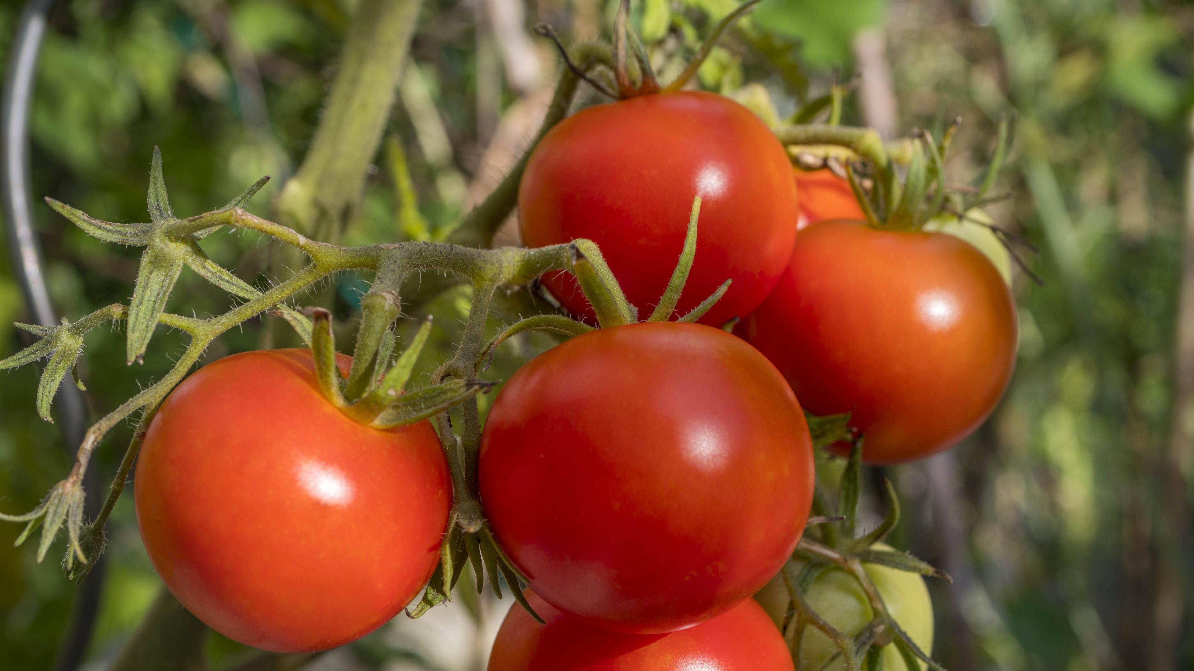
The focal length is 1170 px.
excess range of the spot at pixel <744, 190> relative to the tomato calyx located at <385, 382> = 4.6 centimetres.
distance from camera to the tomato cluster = 22.3 centimetres.
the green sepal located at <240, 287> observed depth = 23.5 centimetres.
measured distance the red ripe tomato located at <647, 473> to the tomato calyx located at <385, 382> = 5.2 centimetres.
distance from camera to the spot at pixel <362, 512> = 22.1 centimetres.
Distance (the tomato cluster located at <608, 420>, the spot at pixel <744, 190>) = 7.0 centimetres.
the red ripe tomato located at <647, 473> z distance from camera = 22.0 centimetres.
